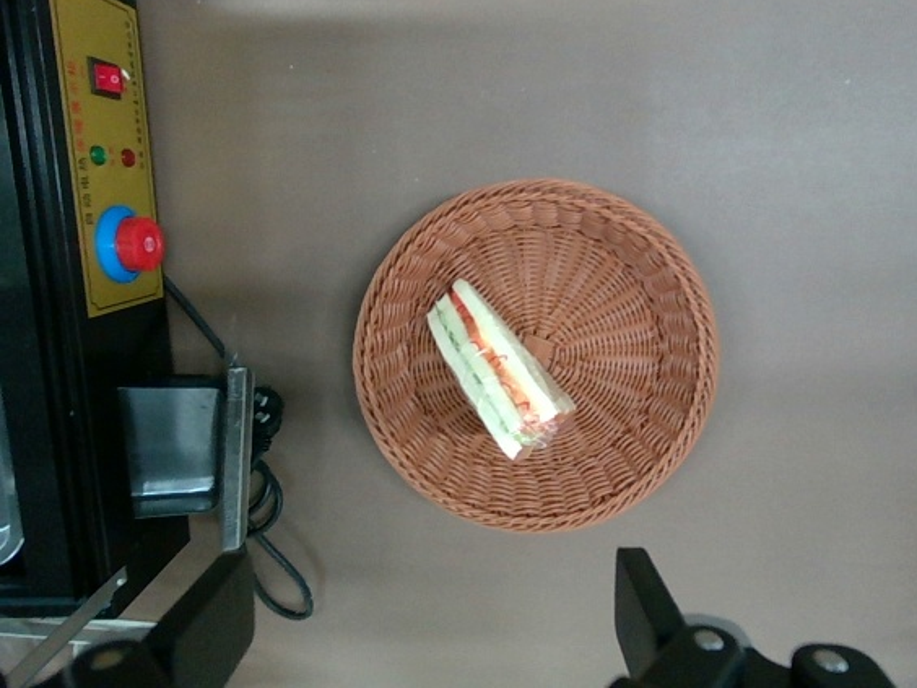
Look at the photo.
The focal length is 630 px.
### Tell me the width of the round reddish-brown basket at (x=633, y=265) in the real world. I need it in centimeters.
29.0cm

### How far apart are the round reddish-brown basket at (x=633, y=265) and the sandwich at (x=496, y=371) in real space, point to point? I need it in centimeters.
15.3cm

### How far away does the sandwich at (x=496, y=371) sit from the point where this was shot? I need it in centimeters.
46.6cm

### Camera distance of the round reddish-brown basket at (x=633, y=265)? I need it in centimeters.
53.1cm

